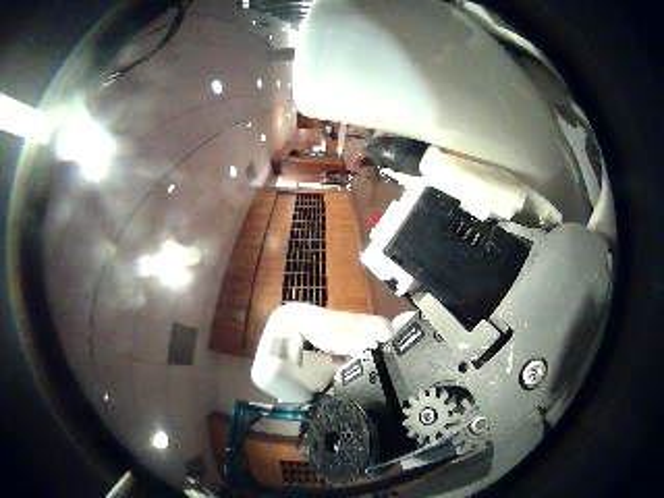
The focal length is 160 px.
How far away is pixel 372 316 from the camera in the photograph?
0.30m

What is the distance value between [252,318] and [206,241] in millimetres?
1595

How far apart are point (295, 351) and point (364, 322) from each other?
0.448ft

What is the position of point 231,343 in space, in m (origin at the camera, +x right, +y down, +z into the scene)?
(-1.759, 1.749, 2.217)

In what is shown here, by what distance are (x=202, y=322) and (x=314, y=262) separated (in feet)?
8.23

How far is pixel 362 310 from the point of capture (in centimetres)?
286.4

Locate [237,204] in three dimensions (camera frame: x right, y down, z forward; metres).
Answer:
(-2.157, -0.944, 3.285)

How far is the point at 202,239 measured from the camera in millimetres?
2206

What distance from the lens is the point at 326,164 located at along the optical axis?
198.21 inches

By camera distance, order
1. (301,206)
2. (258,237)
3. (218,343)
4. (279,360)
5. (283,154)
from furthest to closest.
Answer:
(283,154)
(301,206)
(258,237)
(218,343)
(279,360)

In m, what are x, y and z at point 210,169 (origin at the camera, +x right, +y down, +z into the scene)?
(-2.083, -1.321, 2.152)

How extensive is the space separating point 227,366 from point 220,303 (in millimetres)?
1178

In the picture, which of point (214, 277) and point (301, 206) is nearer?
point (214, 277)

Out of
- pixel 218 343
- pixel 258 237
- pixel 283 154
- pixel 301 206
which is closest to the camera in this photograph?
pixel 218 343

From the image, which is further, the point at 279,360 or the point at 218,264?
the point at 218,264

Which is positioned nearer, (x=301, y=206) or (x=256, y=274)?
(x=256, y=274)

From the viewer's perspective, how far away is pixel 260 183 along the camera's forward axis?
172.69 inches

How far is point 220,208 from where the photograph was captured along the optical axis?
8.798ft

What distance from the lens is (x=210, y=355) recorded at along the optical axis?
2.00 meters

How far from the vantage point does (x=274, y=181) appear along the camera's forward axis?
5.05m

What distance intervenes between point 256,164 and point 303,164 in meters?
1.77

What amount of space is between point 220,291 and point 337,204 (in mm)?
3636

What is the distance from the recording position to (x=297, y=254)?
3.50 m
